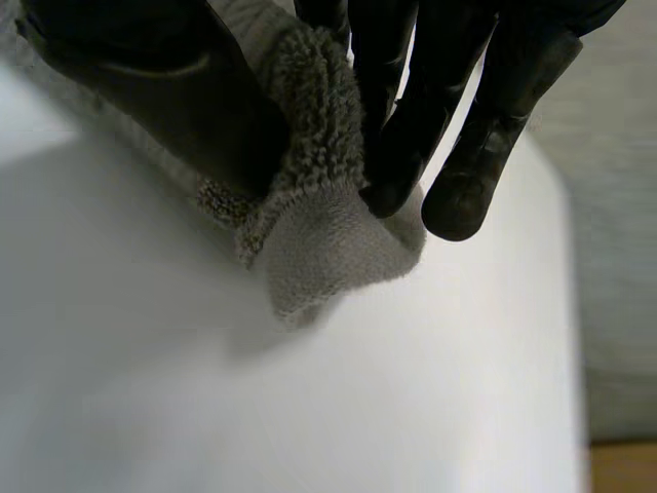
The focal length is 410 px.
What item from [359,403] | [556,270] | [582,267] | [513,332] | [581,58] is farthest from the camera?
[582,267]

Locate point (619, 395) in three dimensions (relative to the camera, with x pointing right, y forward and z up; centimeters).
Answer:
(56.9, 77.3, -29.5)

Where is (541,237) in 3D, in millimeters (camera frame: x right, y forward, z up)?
(222, 413, 5)

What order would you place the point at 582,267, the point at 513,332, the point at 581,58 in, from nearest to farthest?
1. the point at 513,332
2. the point at 581,58
3. the point at 582,267

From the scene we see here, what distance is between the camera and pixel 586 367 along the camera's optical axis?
77.1 centimetres

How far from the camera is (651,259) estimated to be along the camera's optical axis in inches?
24.23

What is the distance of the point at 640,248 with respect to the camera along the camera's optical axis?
0.614 m

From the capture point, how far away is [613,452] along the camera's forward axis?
79.6cm

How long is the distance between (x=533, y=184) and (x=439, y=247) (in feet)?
0.997

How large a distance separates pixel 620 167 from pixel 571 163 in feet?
0.202

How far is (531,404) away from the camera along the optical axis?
26.8 centimetres

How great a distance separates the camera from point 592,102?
0.544 metres

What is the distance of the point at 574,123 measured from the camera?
56.6cm

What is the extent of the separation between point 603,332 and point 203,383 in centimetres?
79.9

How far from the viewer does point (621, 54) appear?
505mm

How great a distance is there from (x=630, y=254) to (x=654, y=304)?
10.3cm

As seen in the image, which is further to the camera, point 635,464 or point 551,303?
point 635,464

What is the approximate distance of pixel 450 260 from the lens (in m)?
0.253

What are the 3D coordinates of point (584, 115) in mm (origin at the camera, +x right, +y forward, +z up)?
(360, 555, 177)

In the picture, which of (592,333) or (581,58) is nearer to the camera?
(581,58)

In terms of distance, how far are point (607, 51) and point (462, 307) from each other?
47.4cm

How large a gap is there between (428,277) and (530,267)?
17.6cm
